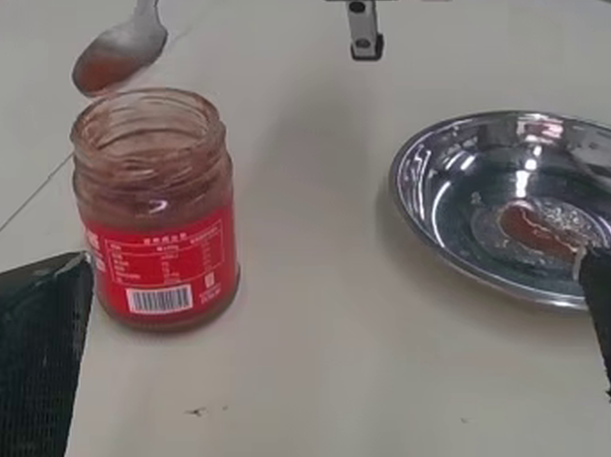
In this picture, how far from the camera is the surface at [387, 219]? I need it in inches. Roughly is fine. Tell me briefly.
Maybe 13 in.
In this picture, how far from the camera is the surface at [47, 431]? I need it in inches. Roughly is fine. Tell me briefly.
Maybe 3 in.
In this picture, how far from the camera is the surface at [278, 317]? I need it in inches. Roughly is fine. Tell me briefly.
Maybe 11 in.
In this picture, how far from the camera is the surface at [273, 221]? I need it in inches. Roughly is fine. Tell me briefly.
Maybe 13 in.
